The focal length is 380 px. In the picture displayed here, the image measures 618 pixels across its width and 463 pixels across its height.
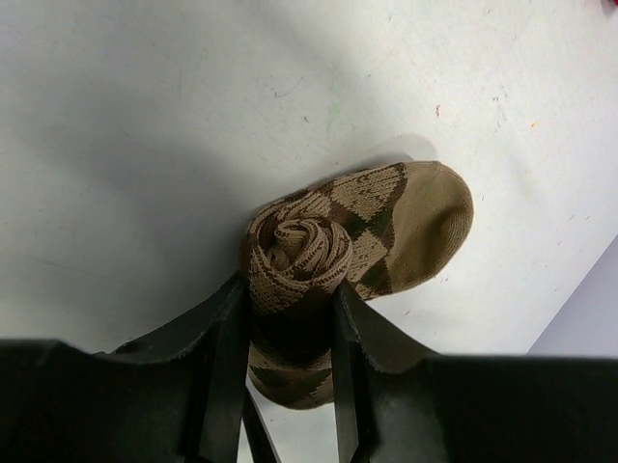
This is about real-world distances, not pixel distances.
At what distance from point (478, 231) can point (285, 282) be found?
0.666 ft

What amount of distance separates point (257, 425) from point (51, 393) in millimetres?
132

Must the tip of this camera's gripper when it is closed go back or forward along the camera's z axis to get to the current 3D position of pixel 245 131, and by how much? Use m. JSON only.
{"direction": "back", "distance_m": 0.023}

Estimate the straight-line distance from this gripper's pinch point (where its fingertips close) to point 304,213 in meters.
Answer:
0.026

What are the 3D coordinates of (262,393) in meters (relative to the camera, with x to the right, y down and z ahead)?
(-0.020, 0.069, 0.163)

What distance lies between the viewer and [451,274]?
28.5cm

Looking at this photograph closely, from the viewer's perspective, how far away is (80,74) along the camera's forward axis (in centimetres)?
9.3

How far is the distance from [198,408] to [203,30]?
0.096 meters

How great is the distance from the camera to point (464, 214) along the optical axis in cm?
18.0

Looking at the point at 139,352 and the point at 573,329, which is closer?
the point at 139,352

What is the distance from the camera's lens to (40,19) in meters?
0.084

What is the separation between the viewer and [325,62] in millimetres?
132

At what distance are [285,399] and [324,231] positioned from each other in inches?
2.91

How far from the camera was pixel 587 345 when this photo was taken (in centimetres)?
61.6

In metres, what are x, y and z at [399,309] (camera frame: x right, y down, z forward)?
(0.063, 0.052, 0.261)

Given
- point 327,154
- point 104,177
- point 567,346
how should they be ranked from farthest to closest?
point 567,346 > point 327,154 > point 104,177

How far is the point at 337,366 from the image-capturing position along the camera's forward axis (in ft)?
0.350

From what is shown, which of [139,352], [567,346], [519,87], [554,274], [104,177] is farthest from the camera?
[567,346]

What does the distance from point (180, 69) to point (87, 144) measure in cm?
3.2

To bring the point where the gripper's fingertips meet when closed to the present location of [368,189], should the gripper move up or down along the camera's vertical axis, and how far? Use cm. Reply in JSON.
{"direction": "up", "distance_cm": 3.7}

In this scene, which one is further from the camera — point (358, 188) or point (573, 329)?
point (573, 329)

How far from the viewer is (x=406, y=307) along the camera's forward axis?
266 millimetres

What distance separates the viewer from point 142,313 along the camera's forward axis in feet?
0.453

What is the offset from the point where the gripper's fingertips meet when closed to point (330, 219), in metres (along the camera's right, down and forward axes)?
(0.015, -0.024, 0.008)

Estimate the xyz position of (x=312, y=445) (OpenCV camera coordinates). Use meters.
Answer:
(0.004, 0.164, 0.291)

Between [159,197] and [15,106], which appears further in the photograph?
[159,197]

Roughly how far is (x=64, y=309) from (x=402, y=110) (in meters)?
0.150
